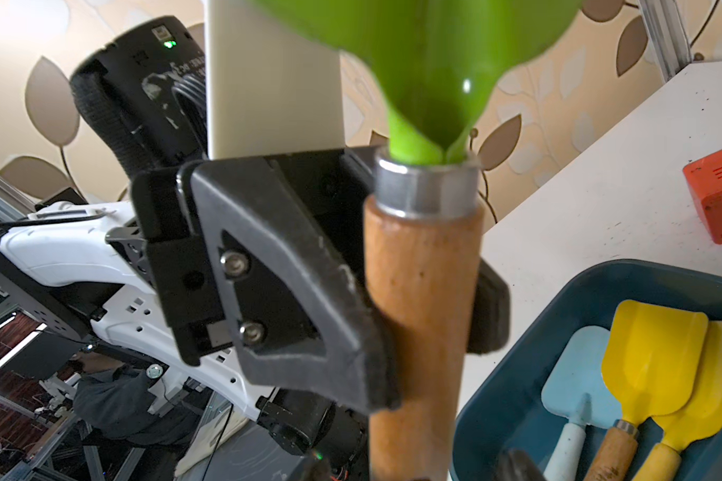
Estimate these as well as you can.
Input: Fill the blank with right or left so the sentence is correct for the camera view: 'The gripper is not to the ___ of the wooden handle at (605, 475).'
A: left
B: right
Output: B
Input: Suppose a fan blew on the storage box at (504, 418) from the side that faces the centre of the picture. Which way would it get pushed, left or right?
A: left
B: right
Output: B
